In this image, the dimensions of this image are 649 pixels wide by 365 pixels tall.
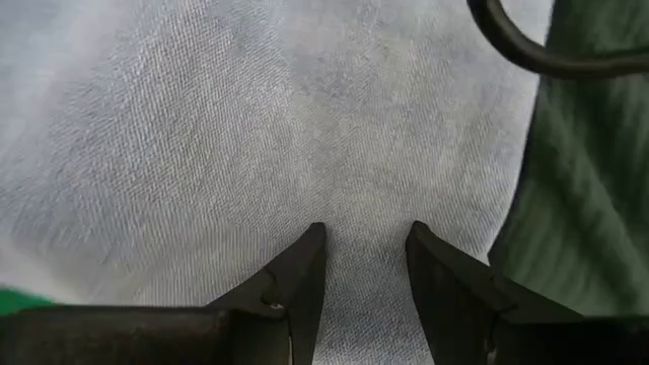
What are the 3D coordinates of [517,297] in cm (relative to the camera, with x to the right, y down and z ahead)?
(3.6, 2.1, 6.1)

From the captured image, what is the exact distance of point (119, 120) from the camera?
4.12 inches

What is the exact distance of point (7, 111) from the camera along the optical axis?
0.105 meters

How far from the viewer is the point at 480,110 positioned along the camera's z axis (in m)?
0.111

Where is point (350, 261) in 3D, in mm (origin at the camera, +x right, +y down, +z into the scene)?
(8, 25, 108)

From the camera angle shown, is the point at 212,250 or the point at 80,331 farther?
the point at 212,250

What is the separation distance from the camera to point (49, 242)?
0.105m

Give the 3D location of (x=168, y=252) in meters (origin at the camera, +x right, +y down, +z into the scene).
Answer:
(-0.051, 0.022, 0.106)

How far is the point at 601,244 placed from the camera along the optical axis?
11.0 cm

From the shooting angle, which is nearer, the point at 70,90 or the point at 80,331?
the point at 80,331

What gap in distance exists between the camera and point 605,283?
0.111 meters

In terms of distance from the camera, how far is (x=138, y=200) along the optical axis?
105mm

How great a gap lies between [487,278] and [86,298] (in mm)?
119

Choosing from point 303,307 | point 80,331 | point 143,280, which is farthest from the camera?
point 143,280

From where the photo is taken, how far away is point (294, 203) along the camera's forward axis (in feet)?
0.359

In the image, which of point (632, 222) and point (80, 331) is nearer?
point (80, 331)

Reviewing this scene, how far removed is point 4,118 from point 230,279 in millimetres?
89

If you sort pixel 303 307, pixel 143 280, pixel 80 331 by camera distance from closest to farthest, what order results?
pixel 80 331, pixel 303 307, pixel 143 280

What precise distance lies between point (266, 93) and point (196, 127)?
25 mm

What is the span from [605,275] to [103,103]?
17.7 cm

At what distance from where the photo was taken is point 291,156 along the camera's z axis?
110 mm

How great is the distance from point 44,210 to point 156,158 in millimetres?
39

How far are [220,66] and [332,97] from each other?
0.038m
